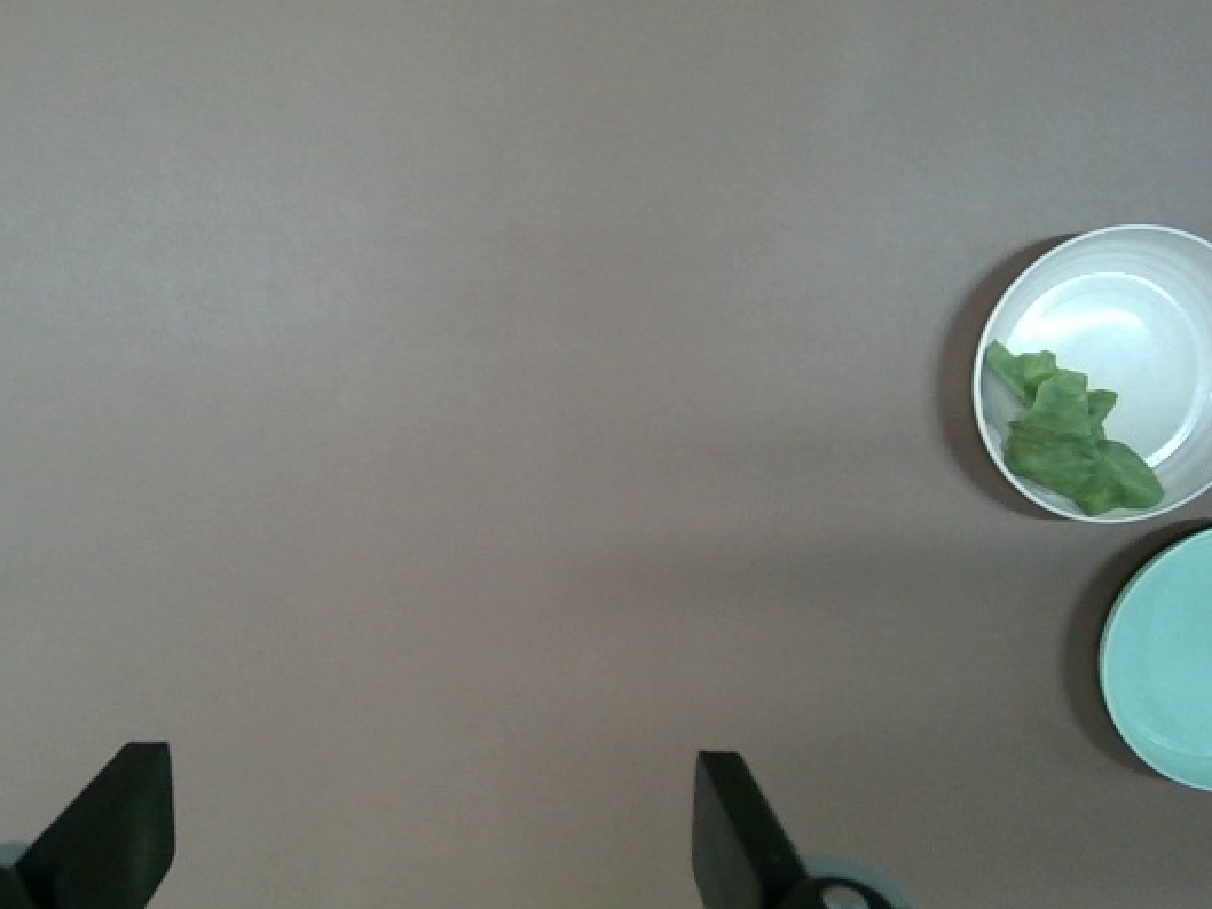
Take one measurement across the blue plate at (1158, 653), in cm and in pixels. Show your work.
Physical size ≈ 15.5 cm
Edge pixels: (1158, 555), (1158, 770)
Size in pixels = 770 − 555 = 215 px
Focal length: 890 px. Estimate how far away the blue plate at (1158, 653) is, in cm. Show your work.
Distance from the camera = focal length × physical size / size in pixels = 890 × 15.5 / 215 = 64.2 cm
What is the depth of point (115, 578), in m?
0.637
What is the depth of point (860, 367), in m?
0.609
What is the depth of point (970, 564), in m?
0.627
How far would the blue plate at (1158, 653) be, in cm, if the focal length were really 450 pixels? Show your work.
Distance from the camera = focal length × physical size / size in pixels = 450 × 15.5 / 215 = 32.4 cm
